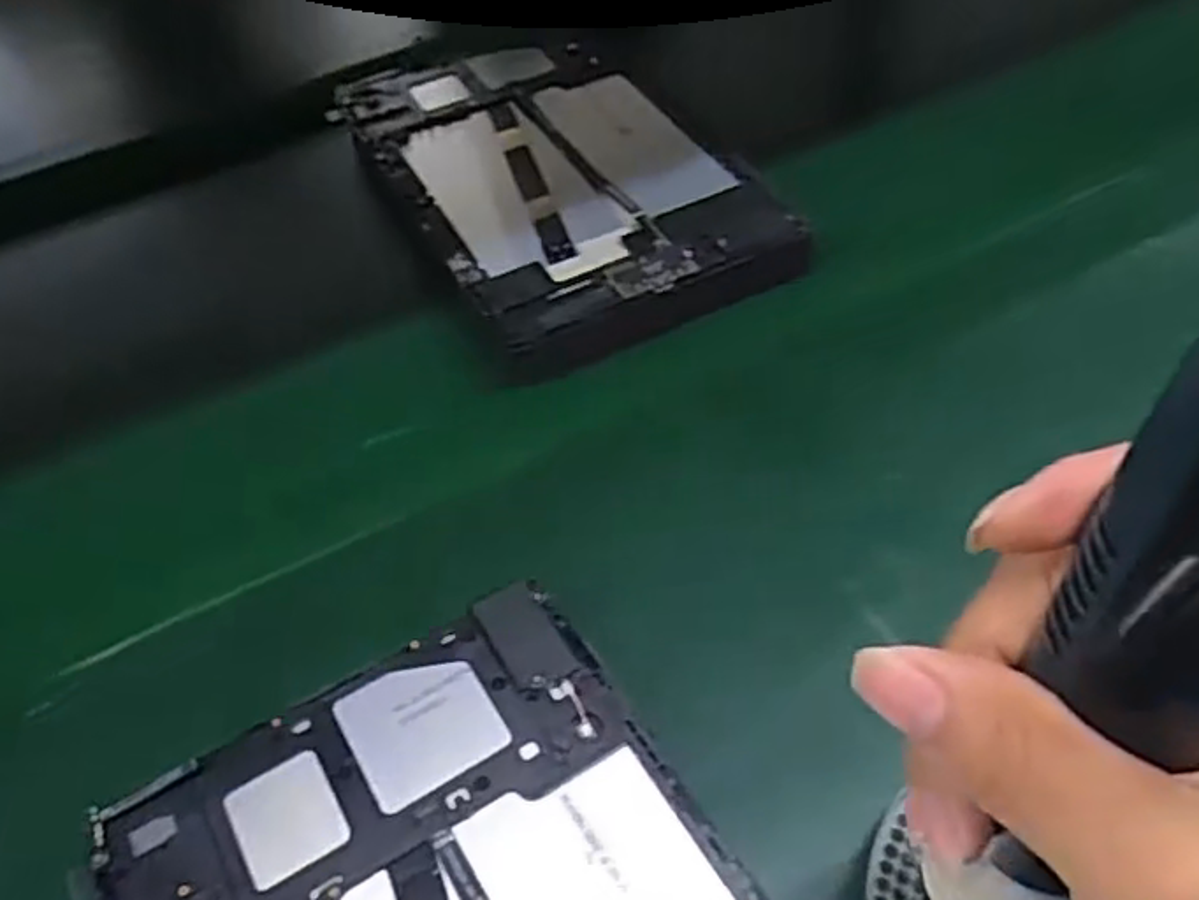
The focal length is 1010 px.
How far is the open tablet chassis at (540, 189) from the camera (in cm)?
51.2
